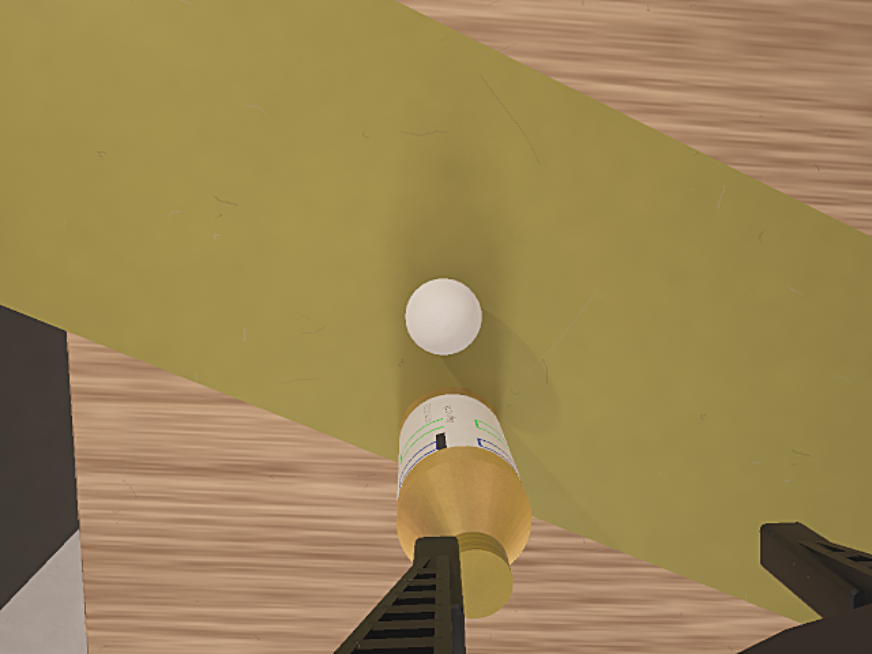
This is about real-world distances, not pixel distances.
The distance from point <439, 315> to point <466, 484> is 0.097 m.
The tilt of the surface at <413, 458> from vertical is 0 degrees.
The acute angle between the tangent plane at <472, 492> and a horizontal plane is 59 degrees.
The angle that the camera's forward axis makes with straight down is 13 degrees.
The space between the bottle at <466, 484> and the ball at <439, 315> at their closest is 0.027 m.
